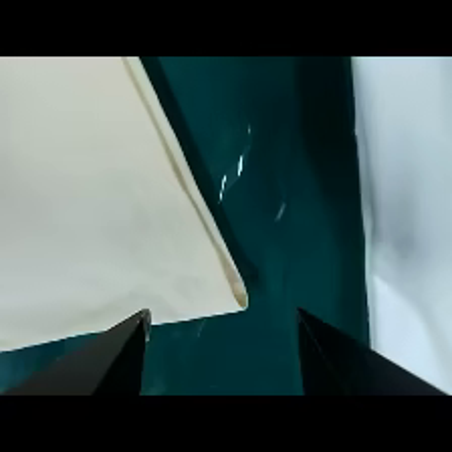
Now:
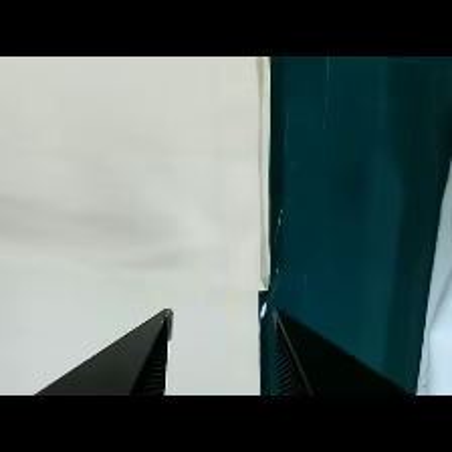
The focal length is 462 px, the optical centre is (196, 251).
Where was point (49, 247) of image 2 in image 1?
out of view
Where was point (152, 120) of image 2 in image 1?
out of view
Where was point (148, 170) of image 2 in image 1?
out of view
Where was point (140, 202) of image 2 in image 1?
out of view
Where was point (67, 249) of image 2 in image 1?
out of view
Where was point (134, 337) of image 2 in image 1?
on the gripper
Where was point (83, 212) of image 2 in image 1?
out of view
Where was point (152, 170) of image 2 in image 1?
out of view
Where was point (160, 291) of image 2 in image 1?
out of view
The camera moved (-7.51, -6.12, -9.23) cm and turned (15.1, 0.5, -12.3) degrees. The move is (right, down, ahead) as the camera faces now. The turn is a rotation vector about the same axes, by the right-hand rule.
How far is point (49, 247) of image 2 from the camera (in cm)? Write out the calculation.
In image 1: out of view, so can't triangulate
Depth ≈ 29.4 cm
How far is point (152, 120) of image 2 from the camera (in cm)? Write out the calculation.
In image 1: out of view, so can't triangulate
Depth ≈ 25.9 cm
